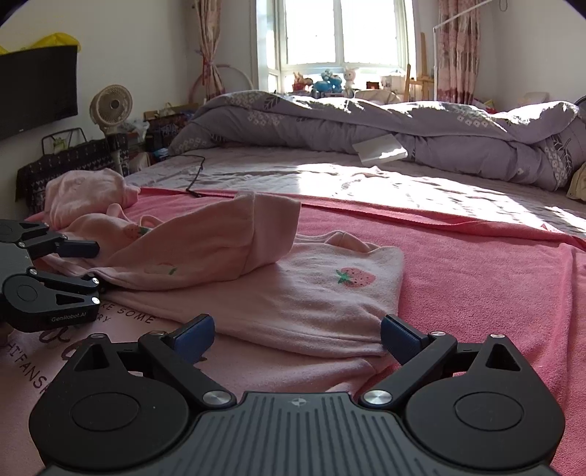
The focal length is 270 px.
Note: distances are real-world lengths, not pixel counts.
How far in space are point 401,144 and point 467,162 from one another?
0.228 meters

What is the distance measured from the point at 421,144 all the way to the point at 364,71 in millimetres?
2326

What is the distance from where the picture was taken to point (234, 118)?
3.106ft

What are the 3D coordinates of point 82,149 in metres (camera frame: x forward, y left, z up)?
(1.111, 1.228, 0.586)

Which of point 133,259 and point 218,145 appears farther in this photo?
point 218,145

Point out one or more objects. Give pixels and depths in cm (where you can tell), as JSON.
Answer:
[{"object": "window", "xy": [344, 33]}, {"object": "bed", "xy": [366, 179], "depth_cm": 57.3}]

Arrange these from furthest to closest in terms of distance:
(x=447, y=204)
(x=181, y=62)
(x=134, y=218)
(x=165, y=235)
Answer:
(x=181, y=62) > (x=447, y=204) > (x=134, y=218) > (x=165, y=235)

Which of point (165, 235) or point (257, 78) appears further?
point (257, 78)

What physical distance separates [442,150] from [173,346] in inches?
34.47

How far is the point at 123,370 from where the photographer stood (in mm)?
60

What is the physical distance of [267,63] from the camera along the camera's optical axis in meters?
2.297

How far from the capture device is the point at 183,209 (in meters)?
0.406

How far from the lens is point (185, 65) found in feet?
6.803

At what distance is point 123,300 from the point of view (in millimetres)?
186

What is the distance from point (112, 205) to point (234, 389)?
0.327m

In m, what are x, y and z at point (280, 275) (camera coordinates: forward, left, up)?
(0.209, 0.014, -0.018)

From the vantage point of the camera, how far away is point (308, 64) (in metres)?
2.548

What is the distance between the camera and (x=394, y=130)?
0.785 m
